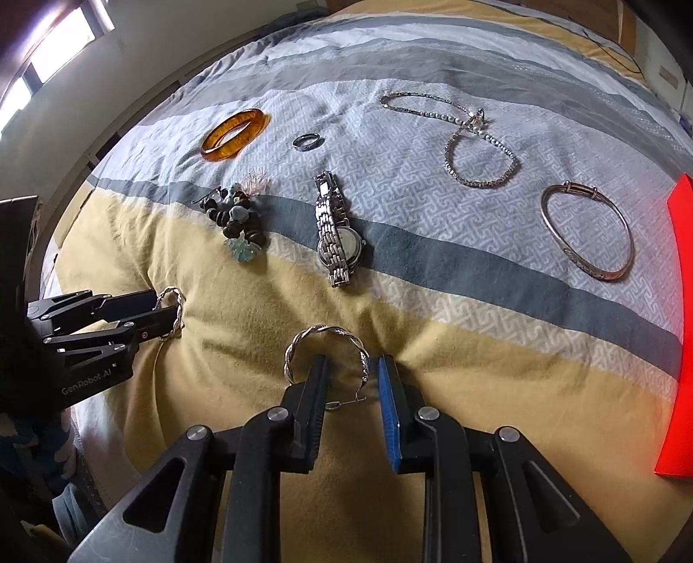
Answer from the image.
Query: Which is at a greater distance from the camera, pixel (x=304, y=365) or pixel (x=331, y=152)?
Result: pixel (x=331, y=152)
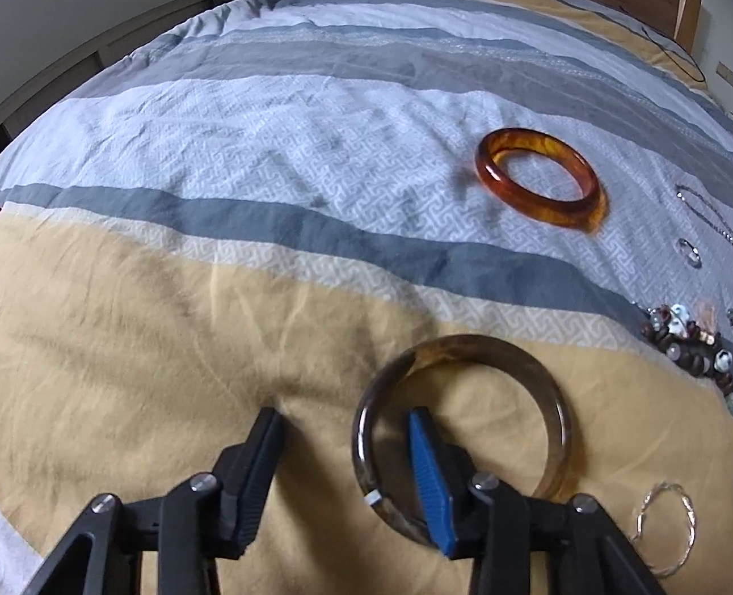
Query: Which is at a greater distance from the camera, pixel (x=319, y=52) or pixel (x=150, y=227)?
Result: pixel (x=319, y=52)
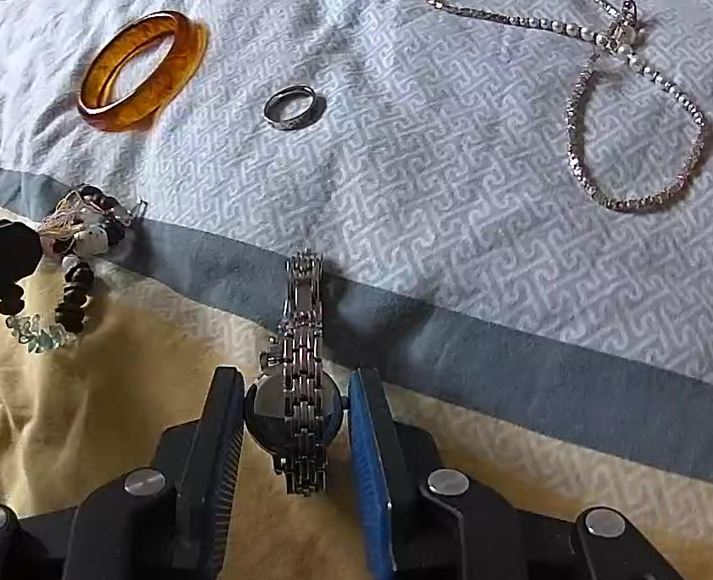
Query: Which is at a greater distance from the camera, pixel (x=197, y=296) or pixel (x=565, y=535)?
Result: pixel (x=197, y=296)
